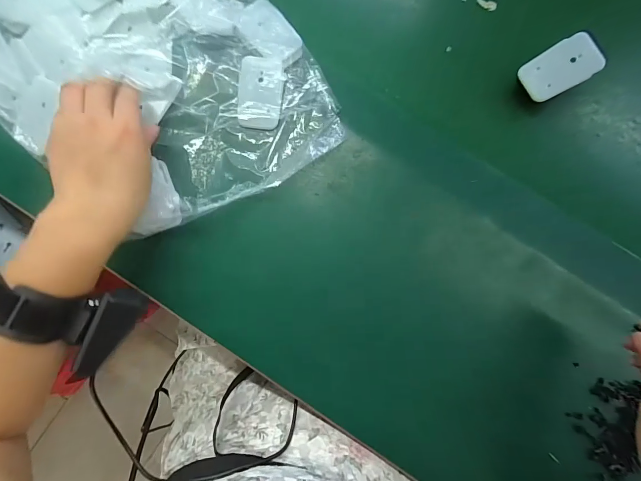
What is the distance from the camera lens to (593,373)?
1.051ft

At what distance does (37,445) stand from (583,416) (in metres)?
1.205

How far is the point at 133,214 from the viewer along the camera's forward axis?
0.264m

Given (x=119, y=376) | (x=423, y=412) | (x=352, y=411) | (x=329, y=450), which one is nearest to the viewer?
(x=329, y=450)

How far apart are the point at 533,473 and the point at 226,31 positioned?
20.10 inches

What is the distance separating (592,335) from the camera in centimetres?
32.4

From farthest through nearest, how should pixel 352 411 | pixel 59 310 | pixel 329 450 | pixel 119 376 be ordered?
pixel 119 376 → pixel 352 411 → pixel 329 450 → pixel 59 310

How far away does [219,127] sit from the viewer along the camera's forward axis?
0.336 meters

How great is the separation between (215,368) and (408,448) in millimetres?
245

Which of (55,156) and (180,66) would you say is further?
(180,66)

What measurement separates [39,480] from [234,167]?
3.524 ft

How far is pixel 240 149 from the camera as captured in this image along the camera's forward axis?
0.336m

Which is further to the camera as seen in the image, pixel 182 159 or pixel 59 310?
pixel 182 159

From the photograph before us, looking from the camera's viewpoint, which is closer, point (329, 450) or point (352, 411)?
point (329, 450)

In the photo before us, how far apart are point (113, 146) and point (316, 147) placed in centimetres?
17.4

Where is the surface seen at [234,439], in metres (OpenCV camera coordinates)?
(-0.086, 0.200, 0.334)

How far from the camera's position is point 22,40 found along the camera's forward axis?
323mm

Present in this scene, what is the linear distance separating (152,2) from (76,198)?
0.222 m

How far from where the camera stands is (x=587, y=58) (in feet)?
1.044

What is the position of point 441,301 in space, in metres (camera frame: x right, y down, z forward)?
(0.129, 0.065, 0.356)

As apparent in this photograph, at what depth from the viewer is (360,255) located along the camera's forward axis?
15.50 inches

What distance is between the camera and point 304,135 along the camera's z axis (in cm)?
33.5

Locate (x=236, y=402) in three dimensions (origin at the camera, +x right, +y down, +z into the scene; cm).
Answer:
(-9.8, 18.8, 38.5)
